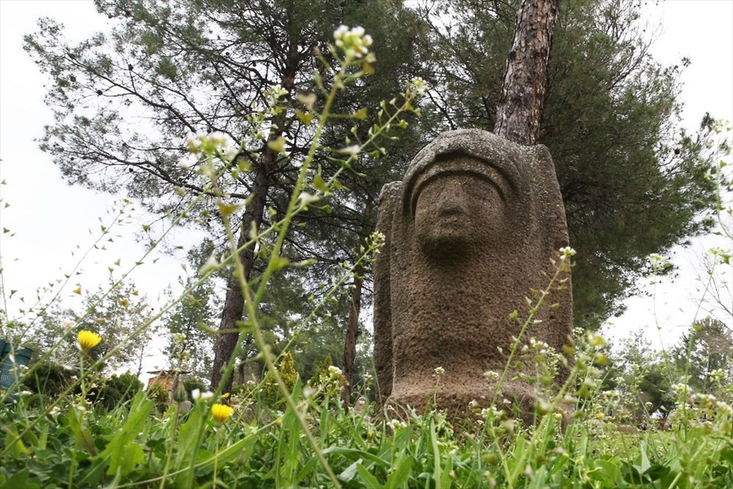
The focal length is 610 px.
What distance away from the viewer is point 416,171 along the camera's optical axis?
352 centimetres

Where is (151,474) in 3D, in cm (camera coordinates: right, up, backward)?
(-41, -44, -118)

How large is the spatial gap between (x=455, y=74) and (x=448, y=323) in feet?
26.3

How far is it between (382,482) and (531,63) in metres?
5.27

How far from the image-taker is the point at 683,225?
378 inches

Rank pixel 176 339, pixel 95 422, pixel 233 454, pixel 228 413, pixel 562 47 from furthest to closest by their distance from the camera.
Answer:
pixel 562 47, pixel 95 422, pixel 176 339, pixel 233 454, pixel 228 413

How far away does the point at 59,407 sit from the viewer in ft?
6.63

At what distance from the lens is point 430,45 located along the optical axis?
10508mm

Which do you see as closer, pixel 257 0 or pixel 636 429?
pixel 636 429

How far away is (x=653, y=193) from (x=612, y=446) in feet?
25.7

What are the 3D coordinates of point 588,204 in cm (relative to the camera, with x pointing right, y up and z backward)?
(359, 64, -991)

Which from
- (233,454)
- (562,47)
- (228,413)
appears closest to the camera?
(228,413)

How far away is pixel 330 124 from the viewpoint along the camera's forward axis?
33.2 ft

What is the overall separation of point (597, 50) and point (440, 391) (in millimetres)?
8058

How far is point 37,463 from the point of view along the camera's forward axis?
3.87 ft

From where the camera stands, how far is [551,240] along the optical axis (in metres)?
3.61

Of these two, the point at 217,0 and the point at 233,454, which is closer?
the point at 233,454

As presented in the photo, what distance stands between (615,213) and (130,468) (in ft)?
31.5

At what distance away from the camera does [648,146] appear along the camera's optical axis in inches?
368

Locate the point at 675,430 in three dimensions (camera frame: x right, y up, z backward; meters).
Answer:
(0.90, -0.54, -1.78)

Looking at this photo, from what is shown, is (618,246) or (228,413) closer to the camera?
(228,413)

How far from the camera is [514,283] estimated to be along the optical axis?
334 centimetres

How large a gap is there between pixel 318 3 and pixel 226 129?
2.55 metres
